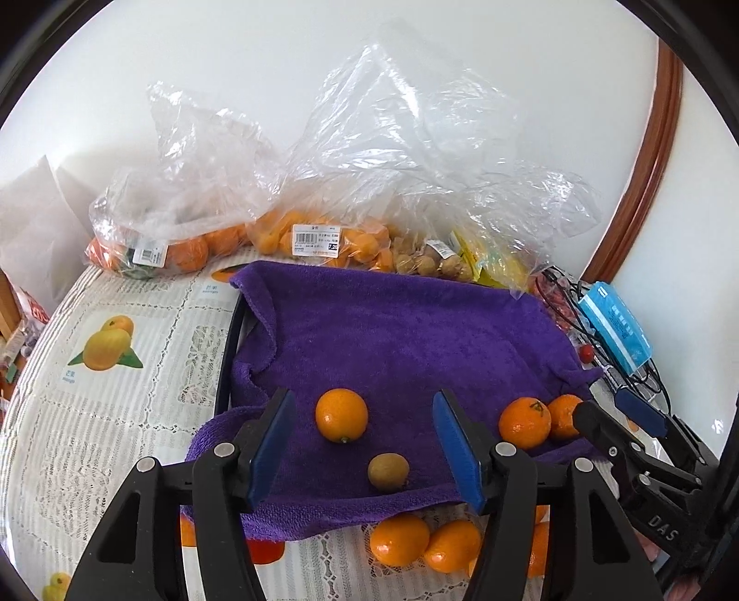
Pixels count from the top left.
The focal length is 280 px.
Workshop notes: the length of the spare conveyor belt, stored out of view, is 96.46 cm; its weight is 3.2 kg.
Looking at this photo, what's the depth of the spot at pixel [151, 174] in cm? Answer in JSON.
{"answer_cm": 16.6}
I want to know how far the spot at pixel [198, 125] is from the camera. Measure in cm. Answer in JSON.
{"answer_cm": 15.5}
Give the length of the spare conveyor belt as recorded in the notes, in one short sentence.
The spare conveyor belt is 96.46 cm long.
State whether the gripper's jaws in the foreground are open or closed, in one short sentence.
The gripper's jaws are open.
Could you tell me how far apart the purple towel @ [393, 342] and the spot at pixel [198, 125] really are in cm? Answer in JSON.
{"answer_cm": 25.2}
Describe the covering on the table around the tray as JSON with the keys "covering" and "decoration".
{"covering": "light-coloured tablecloth", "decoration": "printed fruit and text"}
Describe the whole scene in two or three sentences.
A black gripper with blue pads reaches over a table where a purple cloth holds a few orange fruits and a small round brown item. More orange fruits lie in front of the cloth, and clear plastic bags of produce stand behind it against a white wall. A blue packet and some dark cables are off to the right.
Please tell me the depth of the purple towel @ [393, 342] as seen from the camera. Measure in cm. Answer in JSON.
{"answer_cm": 25.2}
